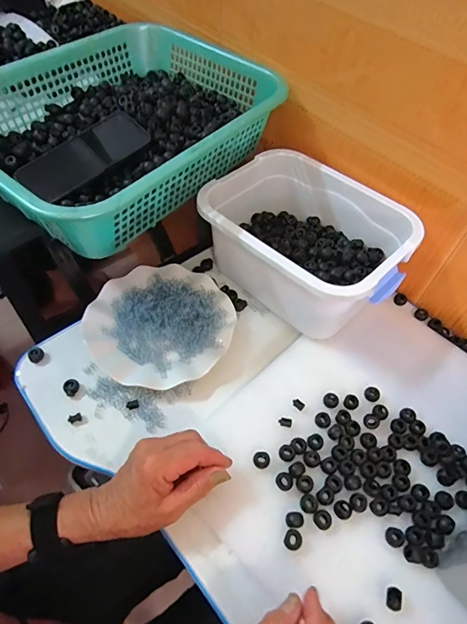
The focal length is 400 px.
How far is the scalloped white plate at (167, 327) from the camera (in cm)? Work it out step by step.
Endpoints: (80, 324), (235, 324)
True size ~ 20.0 cm
Size in pixels = 235 - 80 = 155 px
Distance from the camera = focal length * true size / size in pixels = 400 * 20.0 / 155 = 51.6 cm
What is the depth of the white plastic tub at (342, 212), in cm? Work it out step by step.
Endpoints: (210, 181), (379, 302)
True size ~ 27.9 cm
Size in pixels = sqrt((379 - 210)**2 + (302 - 181)**2) = 208 px
Distance from the camera = focal length * true size / size in pixels = 400 * 27.9 / 208 = 53.7 cm
